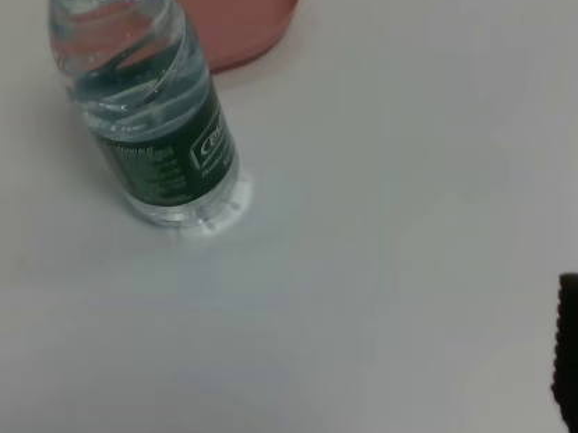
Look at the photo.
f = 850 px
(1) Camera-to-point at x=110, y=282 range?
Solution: About 0.367 m
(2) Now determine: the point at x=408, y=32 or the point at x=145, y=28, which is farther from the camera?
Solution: The point at x=408, y=32
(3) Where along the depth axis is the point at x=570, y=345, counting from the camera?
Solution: About 0.112 m
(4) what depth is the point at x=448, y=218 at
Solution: About 0.363 m
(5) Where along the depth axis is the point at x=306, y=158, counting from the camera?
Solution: About 0.393 m
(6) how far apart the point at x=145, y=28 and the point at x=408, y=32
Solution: About 0.179 m
